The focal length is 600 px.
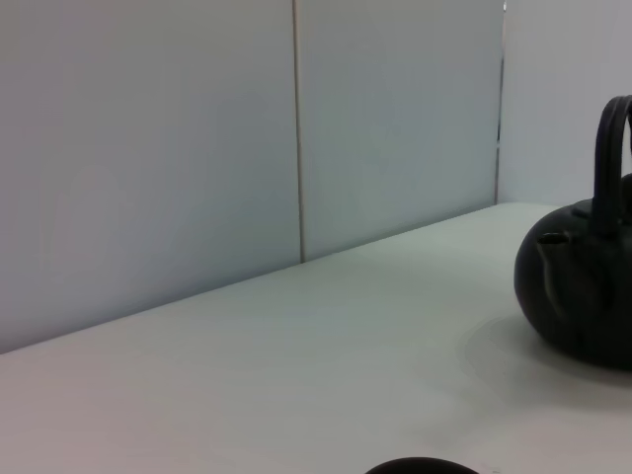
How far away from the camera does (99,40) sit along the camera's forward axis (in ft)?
1.41

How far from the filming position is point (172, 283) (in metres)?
0.51

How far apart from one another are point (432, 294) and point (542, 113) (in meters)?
0.46

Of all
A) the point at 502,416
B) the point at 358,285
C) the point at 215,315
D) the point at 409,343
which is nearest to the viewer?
the point at 502,416

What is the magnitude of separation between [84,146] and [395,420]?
287mm

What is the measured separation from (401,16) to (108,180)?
39.0 cm

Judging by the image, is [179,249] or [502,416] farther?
[179,249]

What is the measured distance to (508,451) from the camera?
0.914 ft

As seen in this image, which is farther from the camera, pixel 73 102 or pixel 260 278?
pixel 260 278

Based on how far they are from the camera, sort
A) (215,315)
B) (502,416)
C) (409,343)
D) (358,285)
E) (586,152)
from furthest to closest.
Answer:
(586,152) > (358,285) > (215,315) > (409,343) > (502,416)

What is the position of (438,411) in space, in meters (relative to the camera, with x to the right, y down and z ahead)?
(0.068, 0.090, 0.316)

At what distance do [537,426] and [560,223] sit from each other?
0.13 m

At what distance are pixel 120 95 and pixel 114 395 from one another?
8.72 inches

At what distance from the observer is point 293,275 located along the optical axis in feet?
1.87

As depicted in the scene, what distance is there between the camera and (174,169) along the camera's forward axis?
489mm

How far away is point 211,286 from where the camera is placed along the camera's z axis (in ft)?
1.76

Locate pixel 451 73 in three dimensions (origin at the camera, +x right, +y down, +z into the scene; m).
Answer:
(0.179, -0.209, 0.760)

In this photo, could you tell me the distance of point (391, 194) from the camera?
707mm

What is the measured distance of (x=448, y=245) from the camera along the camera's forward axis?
0.66 metres

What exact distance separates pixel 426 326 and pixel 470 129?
18.02 inches

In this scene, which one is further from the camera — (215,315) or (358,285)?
(358,285)

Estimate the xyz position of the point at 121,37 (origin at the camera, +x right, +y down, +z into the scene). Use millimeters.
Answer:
(-136, -147, 440)

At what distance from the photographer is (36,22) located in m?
0.40
